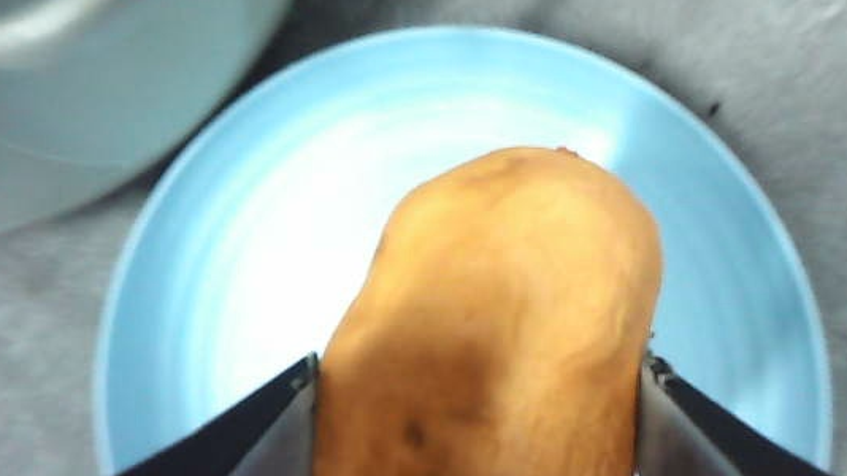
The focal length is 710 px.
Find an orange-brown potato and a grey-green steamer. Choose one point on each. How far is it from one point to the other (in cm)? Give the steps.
Orange-brown potato: pixel (487, 362), depth ≈ 10.9 cm
Grey-green steamer: pixel (83, 32), depth ≈ 11.5 cm
Gap in the image plane ≈ 8.3 cm
Depth gap = 11.5 - 10.9 = 0.6 cm
Total distance = sqrt(gap in the image plane^2 + depth gap^2) = sqrt(8.3^2 + 0.6^2) = 8.3 cm
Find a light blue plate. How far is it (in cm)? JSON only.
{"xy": [241, 238], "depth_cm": 22.8}
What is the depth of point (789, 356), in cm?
18.9
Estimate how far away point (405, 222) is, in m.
0.13
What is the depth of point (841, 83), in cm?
20.8
